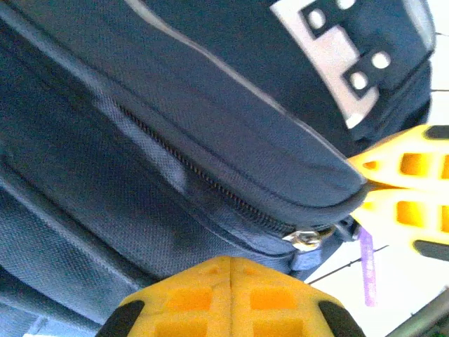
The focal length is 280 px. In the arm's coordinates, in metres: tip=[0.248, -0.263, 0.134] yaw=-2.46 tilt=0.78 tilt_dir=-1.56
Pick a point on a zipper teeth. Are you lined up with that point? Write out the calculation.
Zipper teeth: at (275, 226)
Where the gripper would land if lowered straight down: (135, 235)
Error right in the image ≈ 0.022 m
Error up in the image ≈ 0.014 m
Image right, in the arm's axes = (cos(yaw), sin(yaw)) = (cos(-2.46), sin(-2.46)) = (-0.777, -0.630)
Image up, in the arm's axes = (-sin(yaw), cos(yaw)) = (0.630, -0.777)
Move = error right × image right + error up × image up = 0.022 × (-0.777, -0.630) + 0.014 × (0.630, -0.777) = (-0.008, -0.025) m
Goal = tip + move = (0.248, -0.263) + (-0.008, -0.025) = (0.240, -0.288) m
Length of the move = √((-0.008)² + (-0.025)²) = 0.026 m
Lined up (within 0.02 m)? 0.026 ≥ 0.02, so no
